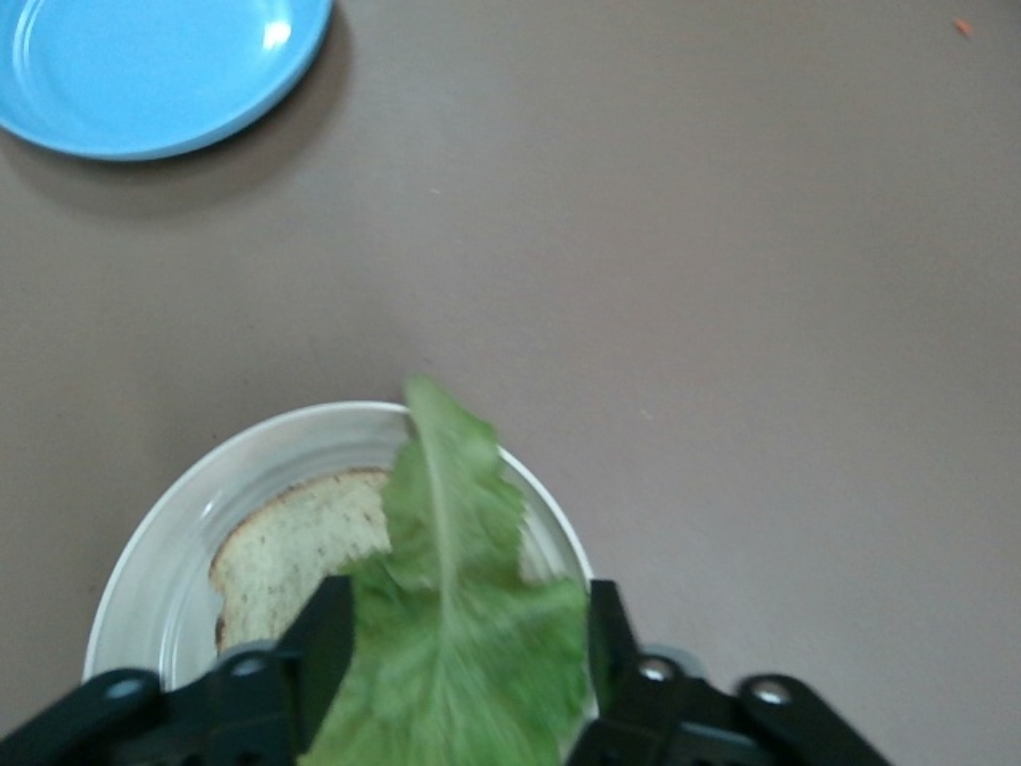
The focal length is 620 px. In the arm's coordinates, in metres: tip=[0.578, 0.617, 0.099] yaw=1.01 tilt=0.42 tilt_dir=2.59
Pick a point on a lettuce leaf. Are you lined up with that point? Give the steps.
Lettuce leaf: at (466, 677)
Going straight down, the gripper lands at: (486, 601)
Error right in the image ≈ -0.008 m
Error up in the image ≈ -0.027 m
Image right, in the arm's axes = (cos(yaw), sin(yaw)) = (cos(1.01), sin(1.01)) = (0.532, 0.847)
Image up, in the arm's axes = (-sin(yaw), cos(yaw)) = (-0.847, 0.532)
Move = error right · image right + error up · image up = -0.008 · (0.532, 0.847) + (-0.027) · (-0.847, 0.532) = (0.019, -0.021) m
Goal = tip + move = (0.578, 0.617) + (0.019, -0.021) = (0.597, 0.596) m
Length of the move = √(0.019² + (-0.021)²) = 0.028 m
Lined up (within 0.02 m)? 0.028 ≥ 0.02, so no
